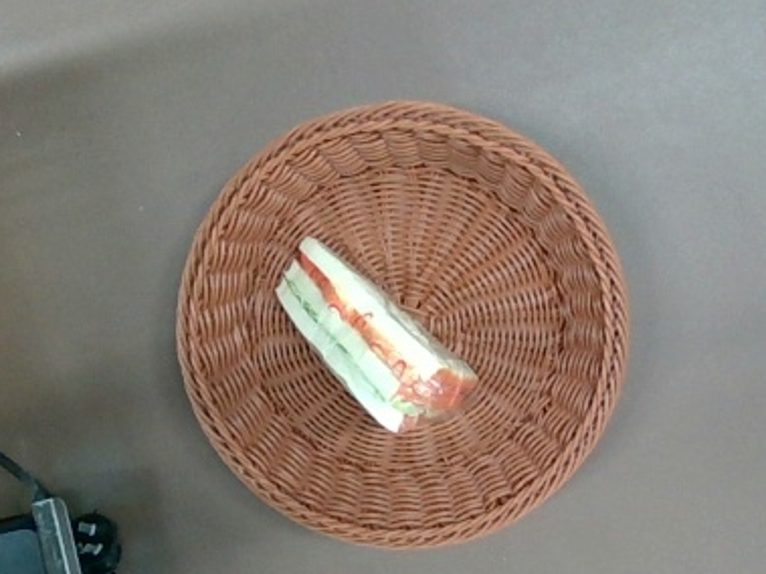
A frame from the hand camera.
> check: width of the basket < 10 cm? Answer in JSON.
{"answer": false}
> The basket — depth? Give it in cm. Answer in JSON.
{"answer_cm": 54.5}
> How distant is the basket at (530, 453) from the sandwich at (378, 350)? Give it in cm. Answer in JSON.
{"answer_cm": 15.2}
